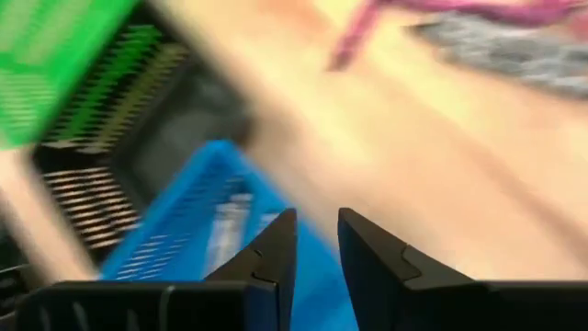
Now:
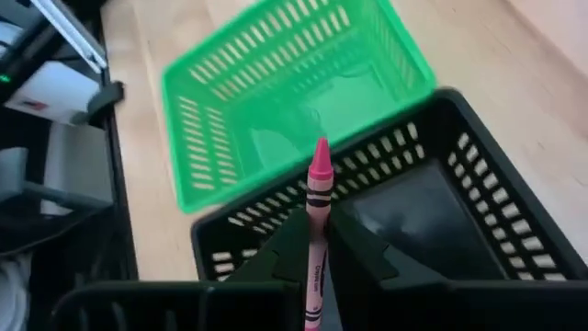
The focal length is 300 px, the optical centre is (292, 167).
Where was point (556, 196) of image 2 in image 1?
[256, 48]
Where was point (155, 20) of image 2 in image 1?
out of view
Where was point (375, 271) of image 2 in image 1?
on the gripper
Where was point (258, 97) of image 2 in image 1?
[65, 55]
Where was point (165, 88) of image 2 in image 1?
out of view
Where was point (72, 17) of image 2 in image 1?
out of view
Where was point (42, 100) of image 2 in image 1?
out of view
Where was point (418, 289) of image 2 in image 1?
on the gripper
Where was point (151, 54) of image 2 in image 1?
out of view
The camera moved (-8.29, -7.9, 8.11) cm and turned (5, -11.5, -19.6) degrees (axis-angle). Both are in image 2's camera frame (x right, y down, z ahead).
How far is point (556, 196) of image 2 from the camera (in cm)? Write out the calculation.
In image 1: (256, 48)
Lens distortion: small
With the camera's turn undone = (256, 48) rotated by (-5, 11.5, 19.6) degrees = (352, 81)
Disparity in x = 352 - 556 = -204 px
Pixels from centre = 352 - 292 = 60 px
Depth = (focal length * move right - pixels from centre * move ahead) / disparity = (300 * (-8.29) - 60 * 8.11) / (-204) = (-2487 - 486.6) / (-204) = -2973.6 / (-204) = 14.6 cm
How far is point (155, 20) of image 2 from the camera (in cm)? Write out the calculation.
In image 1: out of view, so can't triangulate
Depth ≈ 33.8 cm
